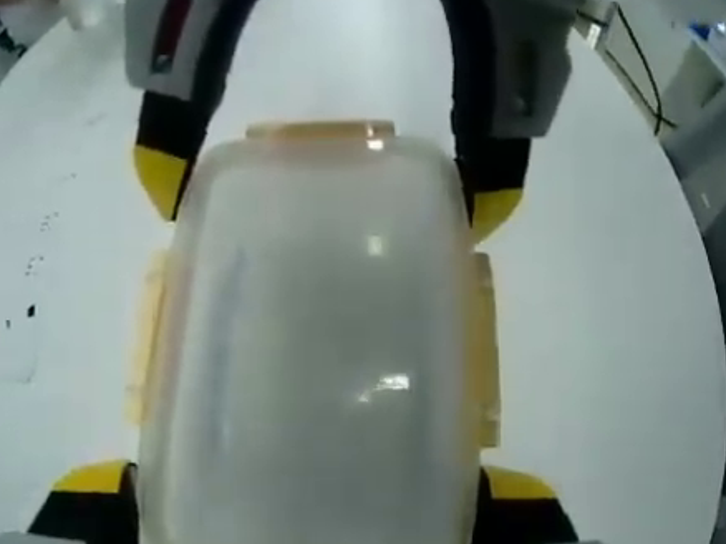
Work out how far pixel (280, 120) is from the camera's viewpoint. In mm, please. about 241 millimetres
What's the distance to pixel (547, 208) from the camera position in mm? about 213 millimetres
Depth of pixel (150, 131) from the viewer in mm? about 90 millimetres
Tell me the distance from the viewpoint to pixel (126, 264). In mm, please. about 193 millimetres
